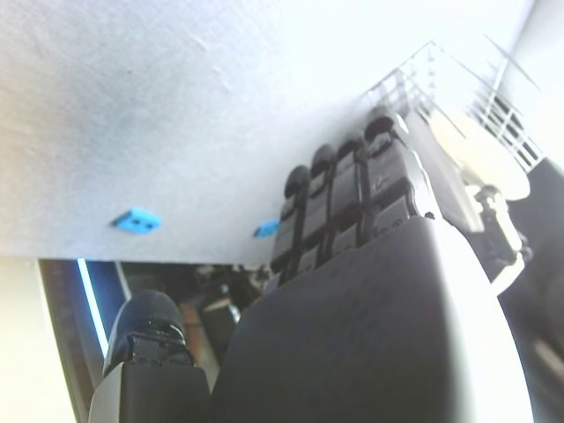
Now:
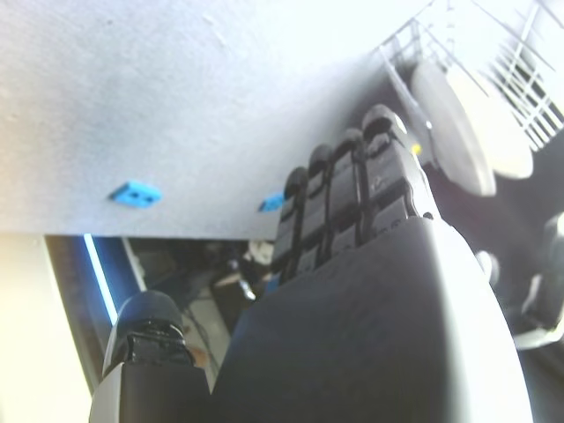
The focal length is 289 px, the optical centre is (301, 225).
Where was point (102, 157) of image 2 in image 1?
[109, 187]
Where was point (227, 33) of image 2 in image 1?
[233, 81]
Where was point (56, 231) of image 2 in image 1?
[57, 255]
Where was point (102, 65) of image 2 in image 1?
[119, 107]
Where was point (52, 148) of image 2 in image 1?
[64, 178]
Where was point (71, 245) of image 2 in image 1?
[66, 270]
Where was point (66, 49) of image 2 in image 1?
[88, 94]
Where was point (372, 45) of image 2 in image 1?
[360, 89]
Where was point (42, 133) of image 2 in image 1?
[57, 165]
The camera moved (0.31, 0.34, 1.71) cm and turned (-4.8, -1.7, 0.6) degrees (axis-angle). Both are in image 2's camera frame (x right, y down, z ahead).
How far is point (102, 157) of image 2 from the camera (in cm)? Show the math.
In image 1: (109, 187)
Lens distortion: small
With the camera's turn undone = (109, 187) rotated by (4.8, 1.7, -0.6) degrees = (118, 165)
Parallax in x = 118 - 102 = 16 px
Pixels from centre = 118 - 301 = -183 px
Depth = (focal length * move right - pixels from centre * move ahead) / parallax = (289 * 0.31 - (-183) * 1.71) / 16 = (89.59 - (-312.93)) / 16 = 402.52 / 16 = 25.2 cm
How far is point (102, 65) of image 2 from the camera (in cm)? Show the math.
In image 1: (119, 107)
Lens distortion: small
With the camera's turn undone = (119, 107) rotated by (4.8, 1.7, -0.6) degrees = (123, 82)
Parallax in x = 123 - 102 = 21 px
Pixels from centre = 123 - 301 = -178 px
Depth = (focal length * move right - pixels from centre * move ahead) / parallax = (289 * 0.31 - (-178) * 1.71) / 21 = (89.59 - (-304.38)) / 21 = 393.97 / 21 = 18.8 cm
